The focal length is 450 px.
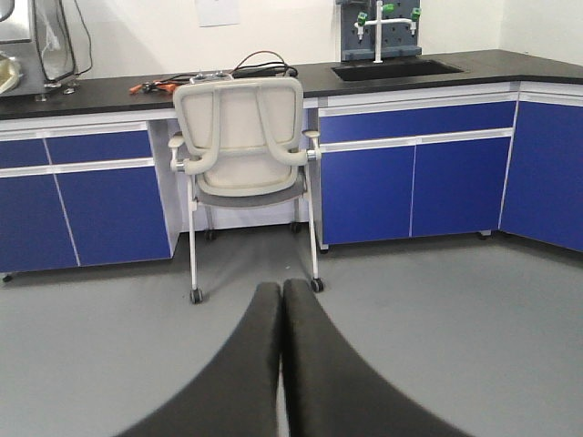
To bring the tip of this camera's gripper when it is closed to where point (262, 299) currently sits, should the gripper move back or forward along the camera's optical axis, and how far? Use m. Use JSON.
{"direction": "back", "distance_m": 0.018}

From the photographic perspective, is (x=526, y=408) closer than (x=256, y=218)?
Yes

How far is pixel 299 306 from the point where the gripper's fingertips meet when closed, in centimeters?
2.3

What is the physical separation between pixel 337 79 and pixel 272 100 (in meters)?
0.486

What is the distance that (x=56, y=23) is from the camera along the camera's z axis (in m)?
1.948

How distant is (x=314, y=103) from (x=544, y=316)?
43.35 inches

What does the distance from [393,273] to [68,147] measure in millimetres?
1376

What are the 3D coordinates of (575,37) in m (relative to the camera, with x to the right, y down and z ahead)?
(1.157, -0.630, 1.757)

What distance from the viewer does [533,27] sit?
6.632 ft

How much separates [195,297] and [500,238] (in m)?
1.361

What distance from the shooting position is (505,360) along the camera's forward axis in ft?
4.511

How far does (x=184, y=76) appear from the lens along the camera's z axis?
6.631 ft

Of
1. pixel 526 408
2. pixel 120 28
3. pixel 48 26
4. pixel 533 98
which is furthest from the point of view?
pixel 120 28

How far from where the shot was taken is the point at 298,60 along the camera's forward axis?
7.570 ft

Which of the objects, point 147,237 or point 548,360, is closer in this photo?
point 548,360

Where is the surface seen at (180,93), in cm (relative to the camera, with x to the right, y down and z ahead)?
(-32.4, -34.0, 144.9)

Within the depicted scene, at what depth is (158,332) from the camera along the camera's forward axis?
1.611 metres

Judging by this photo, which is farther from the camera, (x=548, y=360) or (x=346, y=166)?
(x=346, y=166)

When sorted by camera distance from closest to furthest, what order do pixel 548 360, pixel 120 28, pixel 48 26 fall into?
1. pixel 548 360
2. pixel 48 26
3. pixel 120 28

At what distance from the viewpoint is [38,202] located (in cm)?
178.2

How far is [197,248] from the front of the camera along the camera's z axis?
7.058ft

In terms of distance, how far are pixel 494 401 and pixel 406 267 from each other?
69.1 centimetres

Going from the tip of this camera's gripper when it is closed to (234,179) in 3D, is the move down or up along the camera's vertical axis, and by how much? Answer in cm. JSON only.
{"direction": "up", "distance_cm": 9.7}

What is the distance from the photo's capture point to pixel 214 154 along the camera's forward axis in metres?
1.532

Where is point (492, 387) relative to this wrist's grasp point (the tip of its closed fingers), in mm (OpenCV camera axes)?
(607, 515, 1168)

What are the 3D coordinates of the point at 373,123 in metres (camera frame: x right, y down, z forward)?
(0.359, -0.291, 1.742)

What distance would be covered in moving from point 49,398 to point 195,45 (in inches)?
65.07
